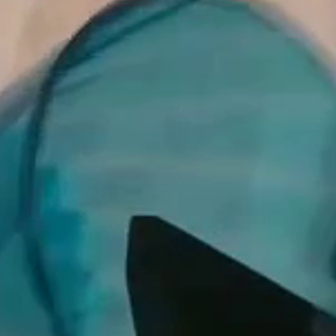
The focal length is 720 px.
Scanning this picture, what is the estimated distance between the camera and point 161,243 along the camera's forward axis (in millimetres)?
98

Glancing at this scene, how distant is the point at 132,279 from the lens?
0.105 metres

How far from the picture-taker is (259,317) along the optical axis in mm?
77

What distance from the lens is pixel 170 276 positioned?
9.0cm

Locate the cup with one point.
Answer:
(210,183)
